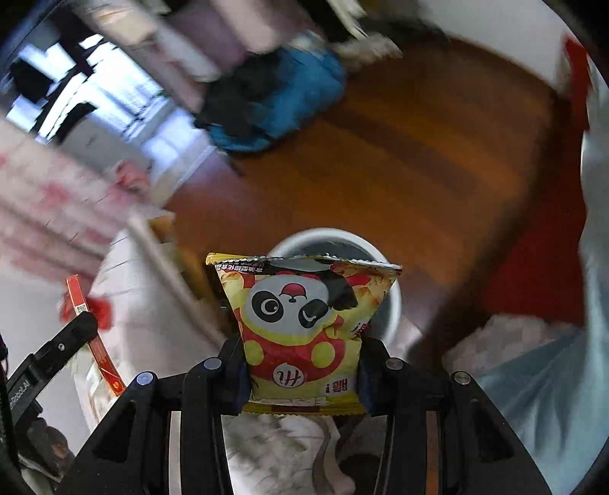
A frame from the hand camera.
Query: What depth does the camera see pixel 479,152 at?
(A) 56.0 centimeters (B) 80.4 centimeters (C) 115.7 centimeters
Result: A
Query: How far does the camera sit from pixel 181,160?
(A) 116.5 centimeters (B) 74.3 centimeters
Result: A
Query: How far away does pixel 261,190 sit from the point where this was shot?
(A) 50.4 centimeters (B) 83.5 centimeters
Result: B
Query: What's the depth to pixel 158,144?
(A) 146.4 centimeters (B) 843.2 centimeters (C) 470.4 centimeters (D) 262.4 centimeters
Result: A
Query: In this picture, how far from the camera is pixel 486,232?
(A) 34.0 centimeters (B) 76.0 centimeters (C) 113.5 centimeters (D) 50.8 centimeters
Result: D
Query: Along the viewing direction, how far away is pixel 160,143?
(A) 145.8 centimeters (B) 219.7 centimeters (C) 96.7 centimeters
Result: A
Query: What's the z-distance of pixel 168,151 from the camera?
(A) 429.7 centimeters (B) 289.0 centimeters (C) 130.8 centimeters (D) 194.4 centimeters
Result: C
Query: Next, the distance between pixel 261,190 and pixel 486,232.
(A) 35.8 centimeters (B) 76.2 centimeters
Result: B
